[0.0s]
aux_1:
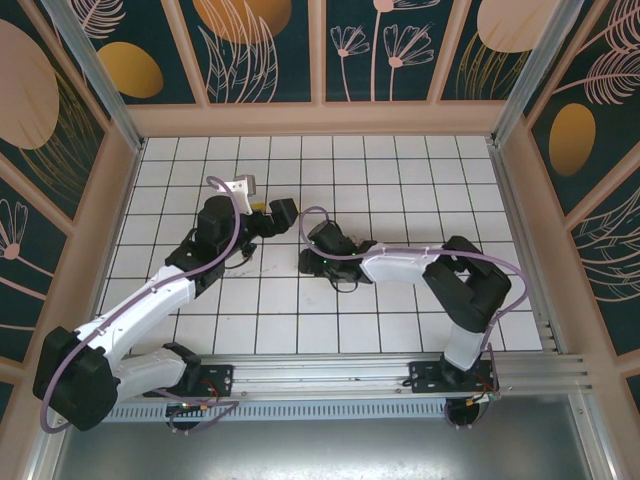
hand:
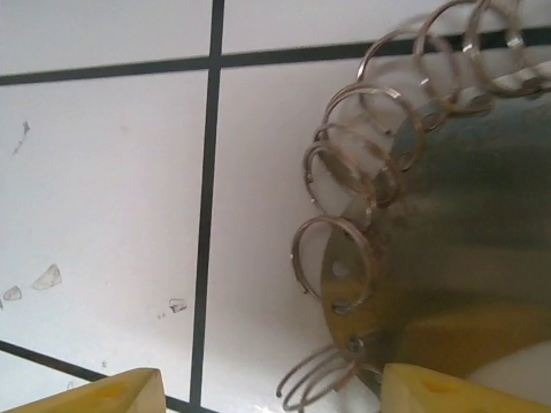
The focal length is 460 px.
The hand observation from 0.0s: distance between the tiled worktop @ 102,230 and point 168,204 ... 1.1 inches
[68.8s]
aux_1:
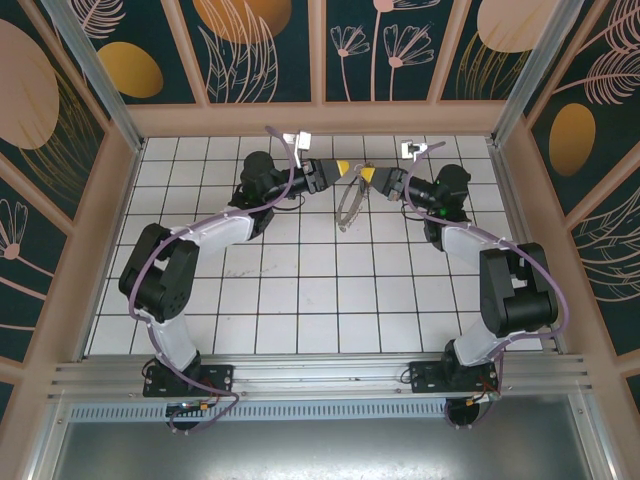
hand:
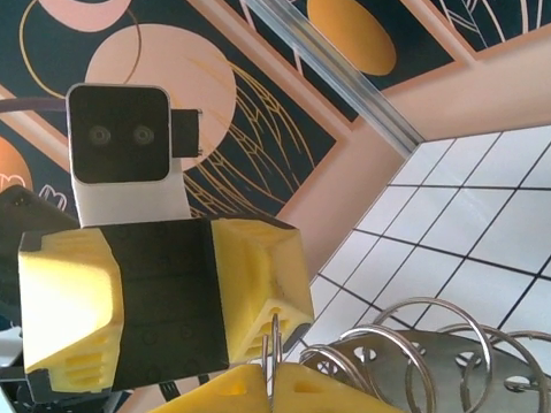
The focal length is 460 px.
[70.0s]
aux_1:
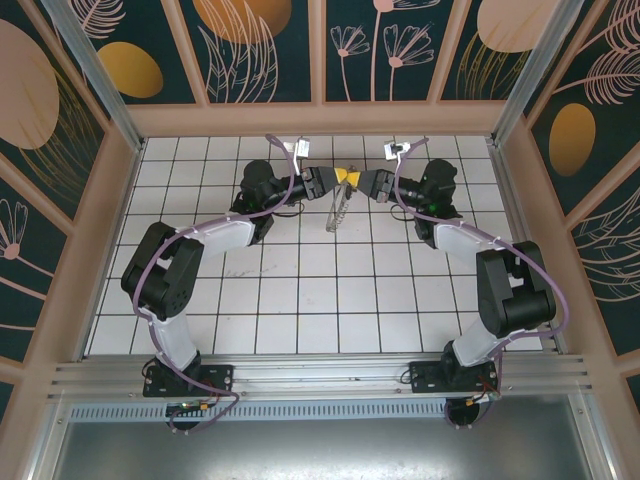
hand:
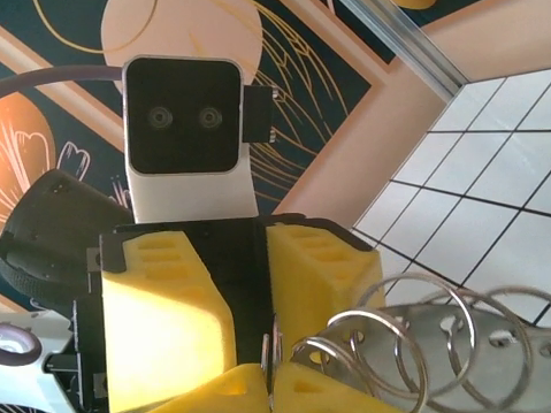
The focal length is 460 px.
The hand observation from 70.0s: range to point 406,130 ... 32.2 inches
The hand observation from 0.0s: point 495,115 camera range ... 3.8 inches
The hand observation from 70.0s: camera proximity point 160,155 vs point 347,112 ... Point 160,155
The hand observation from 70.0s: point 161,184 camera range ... 6.9 inches
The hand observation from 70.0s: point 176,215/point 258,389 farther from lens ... Point 176,215
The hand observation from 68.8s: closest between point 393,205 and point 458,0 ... Point 458,0
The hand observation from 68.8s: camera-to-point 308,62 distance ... 32.7 inches
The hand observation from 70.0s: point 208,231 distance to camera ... 6.8 inches
